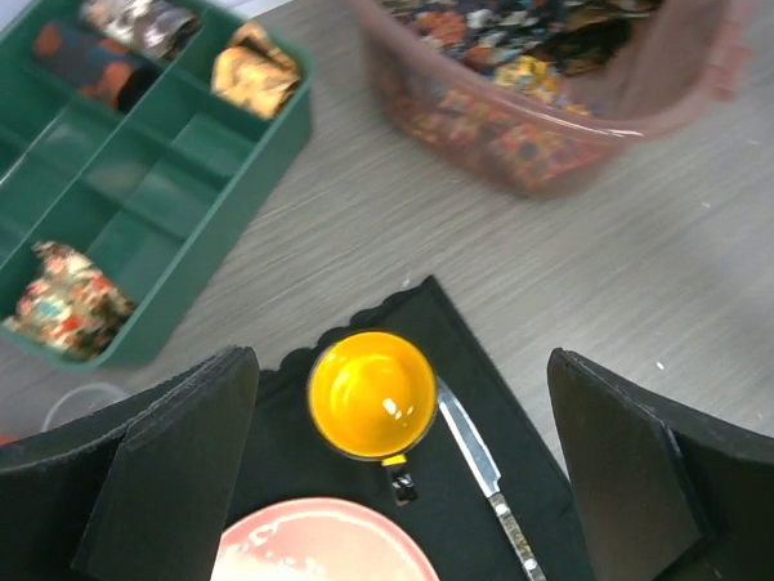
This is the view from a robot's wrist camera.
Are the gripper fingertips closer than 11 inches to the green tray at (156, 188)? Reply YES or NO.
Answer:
NO
